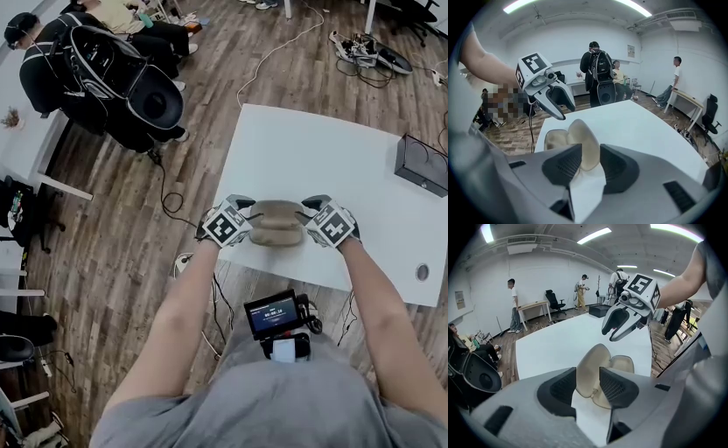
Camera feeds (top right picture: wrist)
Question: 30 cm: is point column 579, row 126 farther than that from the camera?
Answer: Nope.

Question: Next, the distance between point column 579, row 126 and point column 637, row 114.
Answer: 32.8 cm.

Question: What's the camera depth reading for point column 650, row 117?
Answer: 29.3 cm.

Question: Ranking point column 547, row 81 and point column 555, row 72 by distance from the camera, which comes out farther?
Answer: Point column 555, row 72.

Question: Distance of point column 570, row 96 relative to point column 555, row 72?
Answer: 243.9 cm.

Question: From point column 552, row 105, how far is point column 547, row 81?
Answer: 6.9 cm.

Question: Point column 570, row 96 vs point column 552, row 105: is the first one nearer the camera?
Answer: Nope.

